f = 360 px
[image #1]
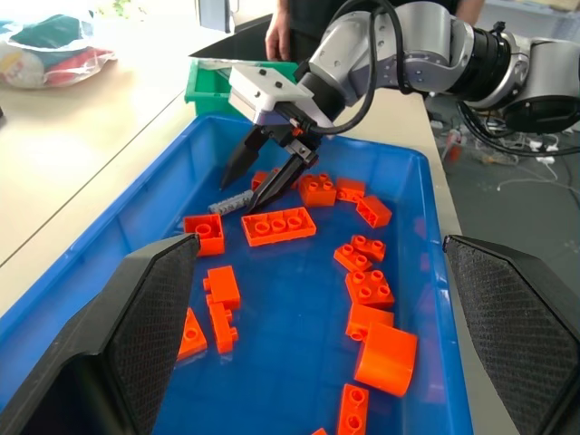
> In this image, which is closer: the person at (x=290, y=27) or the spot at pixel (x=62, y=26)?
The spot at pixel (x=62, y=26)
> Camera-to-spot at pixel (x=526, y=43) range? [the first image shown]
Approx. 12.2 inches
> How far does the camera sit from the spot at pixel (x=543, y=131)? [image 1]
Approx. 12.8 inches
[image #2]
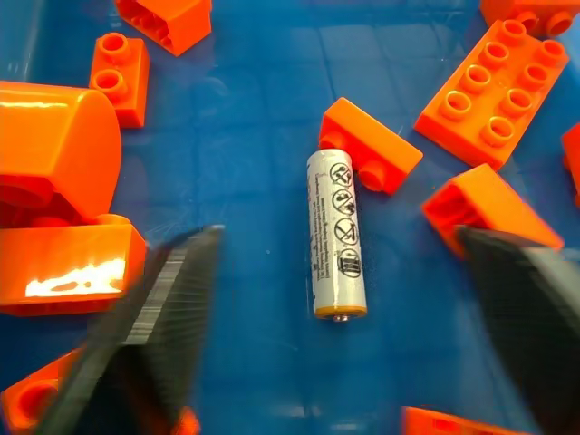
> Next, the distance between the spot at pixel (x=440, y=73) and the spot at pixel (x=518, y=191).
Approx. 2.4 inches
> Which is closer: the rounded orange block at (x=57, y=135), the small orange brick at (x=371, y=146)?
The rounded orange block
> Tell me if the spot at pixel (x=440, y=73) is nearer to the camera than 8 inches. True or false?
True
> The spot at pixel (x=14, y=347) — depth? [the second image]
Approx. 3.8 inches
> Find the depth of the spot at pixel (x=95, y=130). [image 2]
Approx. 3.9 inches
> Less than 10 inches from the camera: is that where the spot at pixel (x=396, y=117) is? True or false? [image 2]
True
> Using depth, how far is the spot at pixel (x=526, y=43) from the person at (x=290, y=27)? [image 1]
Approx. 22.8 inches
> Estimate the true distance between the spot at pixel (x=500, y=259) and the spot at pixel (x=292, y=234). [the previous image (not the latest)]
Approx. 9.3 inches
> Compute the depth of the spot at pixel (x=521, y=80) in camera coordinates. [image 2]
Approx. 5.4 inches
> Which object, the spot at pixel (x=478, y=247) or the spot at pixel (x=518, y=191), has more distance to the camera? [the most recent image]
The spot at pixel (x=518, y=191)
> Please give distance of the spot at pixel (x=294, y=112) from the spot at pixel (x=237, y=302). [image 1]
Approx. 5.7 inches
